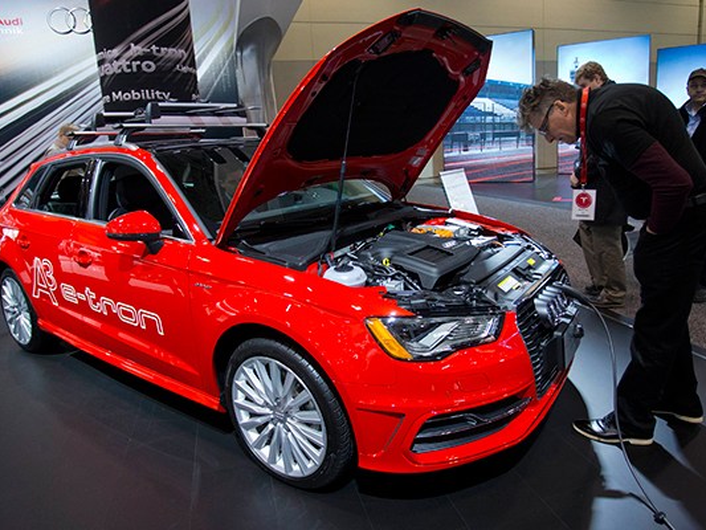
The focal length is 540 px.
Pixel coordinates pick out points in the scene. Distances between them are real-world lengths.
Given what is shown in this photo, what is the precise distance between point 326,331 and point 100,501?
1.16 meters

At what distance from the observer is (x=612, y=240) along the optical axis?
3.68 meters

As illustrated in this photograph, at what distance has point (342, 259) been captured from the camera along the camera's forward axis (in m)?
2.21

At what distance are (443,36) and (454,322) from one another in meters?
1.21

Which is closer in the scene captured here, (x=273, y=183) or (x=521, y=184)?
(x=273, y=183)

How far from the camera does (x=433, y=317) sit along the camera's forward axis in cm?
183

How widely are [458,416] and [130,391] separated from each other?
76.0 inches

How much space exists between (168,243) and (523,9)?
13.2 meters

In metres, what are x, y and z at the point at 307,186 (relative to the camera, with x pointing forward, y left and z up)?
(2.65, 0.22, 0.39)

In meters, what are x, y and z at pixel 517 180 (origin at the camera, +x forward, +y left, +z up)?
(11.09, -3.42, 1.75)

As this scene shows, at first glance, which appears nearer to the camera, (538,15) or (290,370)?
(290,370)

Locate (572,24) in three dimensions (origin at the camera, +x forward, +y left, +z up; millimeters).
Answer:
(13435, -5557, 6075)

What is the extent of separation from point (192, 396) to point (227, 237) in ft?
2.43

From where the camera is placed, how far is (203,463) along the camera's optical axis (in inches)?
89.7

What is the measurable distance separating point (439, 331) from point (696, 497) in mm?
1143

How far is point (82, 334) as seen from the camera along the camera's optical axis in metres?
2.90

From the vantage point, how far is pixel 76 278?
2.75 metres

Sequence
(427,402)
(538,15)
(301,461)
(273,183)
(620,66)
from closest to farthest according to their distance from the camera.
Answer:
(427,402) < (301,461) < (273,183) < (620,66) < (538,15)

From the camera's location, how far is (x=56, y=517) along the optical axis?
201 cm

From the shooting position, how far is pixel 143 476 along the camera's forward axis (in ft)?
7.28

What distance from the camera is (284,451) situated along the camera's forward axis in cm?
205

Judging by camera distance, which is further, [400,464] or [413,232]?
[413,232]

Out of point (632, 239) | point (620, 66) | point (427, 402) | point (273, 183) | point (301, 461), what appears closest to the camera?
point (427, 402)
